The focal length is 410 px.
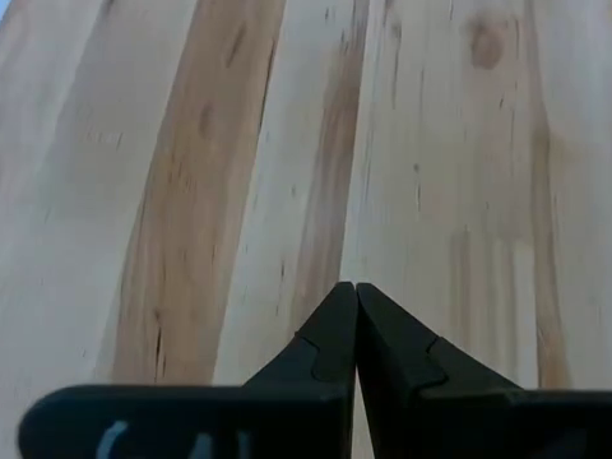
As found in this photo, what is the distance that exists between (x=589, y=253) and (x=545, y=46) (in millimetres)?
118

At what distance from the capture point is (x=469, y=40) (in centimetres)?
21.9

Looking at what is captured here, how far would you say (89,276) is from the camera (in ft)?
0.55

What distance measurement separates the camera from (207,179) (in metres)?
0.18

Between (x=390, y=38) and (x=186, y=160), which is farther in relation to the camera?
(x=390, y=38)

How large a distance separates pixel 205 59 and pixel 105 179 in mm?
75

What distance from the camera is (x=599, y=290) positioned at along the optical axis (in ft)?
0.59

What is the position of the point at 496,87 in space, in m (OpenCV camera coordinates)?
(0.099, -0.074, 0.211)

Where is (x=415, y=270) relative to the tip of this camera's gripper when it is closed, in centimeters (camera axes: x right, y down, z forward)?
(3.3, -0.2, 6.8)

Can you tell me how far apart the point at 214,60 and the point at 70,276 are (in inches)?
4.62

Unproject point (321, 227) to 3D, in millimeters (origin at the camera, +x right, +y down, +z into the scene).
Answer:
(7, -1, 180)

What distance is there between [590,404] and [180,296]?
15.2 cm

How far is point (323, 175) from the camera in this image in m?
0.19

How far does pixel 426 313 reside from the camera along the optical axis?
17.2 cm

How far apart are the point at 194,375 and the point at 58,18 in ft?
0.59

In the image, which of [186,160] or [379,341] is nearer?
[379,341]

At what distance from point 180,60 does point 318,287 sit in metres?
0.13

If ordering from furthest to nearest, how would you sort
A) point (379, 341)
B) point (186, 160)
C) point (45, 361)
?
point (186, 160)
point (45, 361)
point (379, 341)

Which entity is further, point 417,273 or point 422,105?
point 422,105

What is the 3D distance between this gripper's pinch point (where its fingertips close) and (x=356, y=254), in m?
0.07

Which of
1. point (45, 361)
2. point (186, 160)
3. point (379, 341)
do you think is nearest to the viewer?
point (379, 341)

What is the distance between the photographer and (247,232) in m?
0.18

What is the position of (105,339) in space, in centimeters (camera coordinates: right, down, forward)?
(-7.6, 4.2, 15.9)

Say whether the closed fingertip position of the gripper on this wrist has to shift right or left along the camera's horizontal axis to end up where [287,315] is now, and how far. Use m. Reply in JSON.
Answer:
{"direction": "left", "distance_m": 0.022}

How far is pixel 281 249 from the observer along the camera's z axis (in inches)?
6.92

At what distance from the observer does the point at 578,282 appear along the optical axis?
18.1 cm

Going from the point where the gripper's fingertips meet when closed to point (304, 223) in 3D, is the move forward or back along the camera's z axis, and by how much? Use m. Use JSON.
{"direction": "forward", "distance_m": 0.071}
